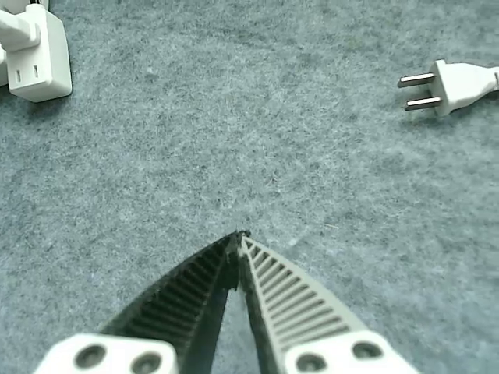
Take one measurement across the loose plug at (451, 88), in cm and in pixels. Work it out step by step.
Real span ≈ 2.3 cm
Endpoints: (439, 60), (460, 108)
Span in the image = √((460 - 439)² + (108 - 60)²) = 52 px
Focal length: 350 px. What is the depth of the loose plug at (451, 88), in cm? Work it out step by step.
Depth = focal length · real span / span in the image = 350 · 2.3 / 52 = 15.5 cm
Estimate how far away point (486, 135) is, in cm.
15.7
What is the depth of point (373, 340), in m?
0.076
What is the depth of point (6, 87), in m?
0.230
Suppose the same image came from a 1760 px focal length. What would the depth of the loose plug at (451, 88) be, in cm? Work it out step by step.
Depth = focal length · real span / span in the image = 1760 · 2.3 / 52 = 77.8 cm
